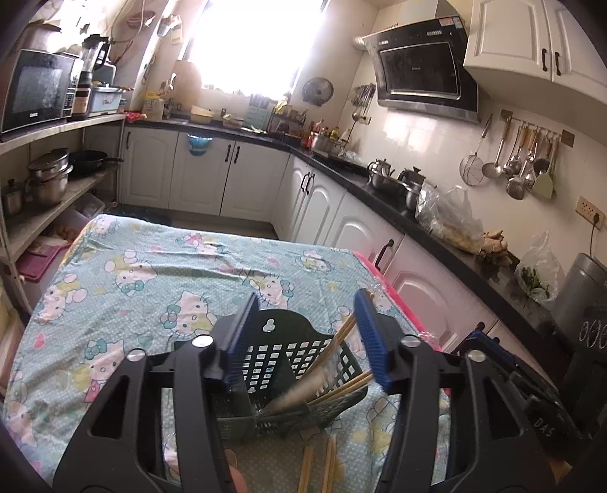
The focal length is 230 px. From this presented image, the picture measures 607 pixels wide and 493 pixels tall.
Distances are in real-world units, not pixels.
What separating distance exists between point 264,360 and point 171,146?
1589 millimetres

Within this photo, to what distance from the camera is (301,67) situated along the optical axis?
176.3 cm

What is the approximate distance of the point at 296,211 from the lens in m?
1.464

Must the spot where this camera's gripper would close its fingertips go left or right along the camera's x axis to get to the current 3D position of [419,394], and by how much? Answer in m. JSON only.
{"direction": "right", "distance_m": 0.034}

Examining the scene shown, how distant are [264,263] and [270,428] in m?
0.376

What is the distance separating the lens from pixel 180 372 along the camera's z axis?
0.194 ft

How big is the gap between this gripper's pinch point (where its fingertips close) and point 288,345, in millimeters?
117

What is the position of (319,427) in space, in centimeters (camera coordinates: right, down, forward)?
(2.2, 24.2, 23.4)

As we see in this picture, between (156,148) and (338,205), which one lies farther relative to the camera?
(156,148)

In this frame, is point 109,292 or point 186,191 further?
point 186,191

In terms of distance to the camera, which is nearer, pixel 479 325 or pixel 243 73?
pixel 479 325

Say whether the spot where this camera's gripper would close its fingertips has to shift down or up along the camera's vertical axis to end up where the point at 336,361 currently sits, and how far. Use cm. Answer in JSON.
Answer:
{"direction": "down", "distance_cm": 9.7}

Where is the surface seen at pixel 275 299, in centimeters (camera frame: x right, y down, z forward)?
(-5.3, 11.0, 43.9)

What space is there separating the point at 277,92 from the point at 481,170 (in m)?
1.857

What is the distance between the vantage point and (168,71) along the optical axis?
1.368 m

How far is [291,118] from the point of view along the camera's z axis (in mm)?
1928

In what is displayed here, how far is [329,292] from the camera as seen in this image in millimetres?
514

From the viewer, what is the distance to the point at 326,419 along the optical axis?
224 millimetres

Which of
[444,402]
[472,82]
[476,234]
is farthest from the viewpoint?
[472,82]

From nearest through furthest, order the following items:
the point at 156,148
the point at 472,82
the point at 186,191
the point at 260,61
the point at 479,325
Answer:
1. the point at 479,325
2. the point at 472,82
3. the point at 156,148
4. the point at 186,191
5. the point at 260,61

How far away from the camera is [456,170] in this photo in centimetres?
100.7

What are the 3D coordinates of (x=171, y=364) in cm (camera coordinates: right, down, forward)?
(-4.8, 4.5, 6.7)

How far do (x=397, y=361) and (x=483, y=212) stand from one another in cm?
116.8

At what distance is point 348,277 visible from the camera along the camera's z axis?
602 mm

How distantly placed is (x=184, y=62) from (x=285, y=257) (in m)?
2.050

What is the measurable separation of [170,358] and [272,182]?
1730 mm

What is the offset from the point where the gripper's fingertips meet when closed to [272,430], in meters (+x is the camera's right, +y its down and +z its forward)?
(-0.034, 0.176, 0.068)
